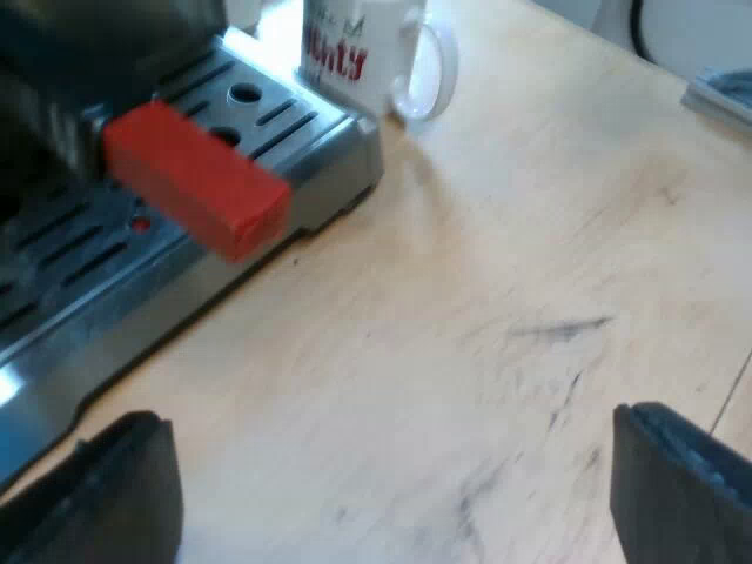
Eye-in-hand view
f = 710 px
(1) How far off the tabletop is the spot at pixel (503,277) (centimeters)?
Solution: 0.0
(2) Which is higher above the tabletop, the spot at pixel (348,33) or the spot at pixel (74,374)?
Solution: spot at pixel (348,33)
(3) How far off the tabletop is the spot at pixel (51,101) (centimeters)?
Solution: 19.5
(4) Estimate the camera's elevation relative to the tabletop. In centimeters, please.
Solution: 31.5
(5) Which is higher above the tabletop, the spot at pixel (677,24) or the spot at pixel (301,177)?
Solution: spot at pixel (301,177)
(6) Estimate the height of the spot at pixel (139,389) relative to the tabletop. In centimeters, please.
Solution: 0.0
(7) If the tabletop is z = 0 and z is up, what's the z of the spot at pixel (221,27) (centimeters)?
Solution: 5.5
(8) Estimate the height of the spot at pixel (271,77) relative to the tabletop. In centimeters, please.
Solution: 5.6
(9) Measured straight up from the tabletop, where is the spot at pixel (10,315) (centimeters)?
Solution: 5.6
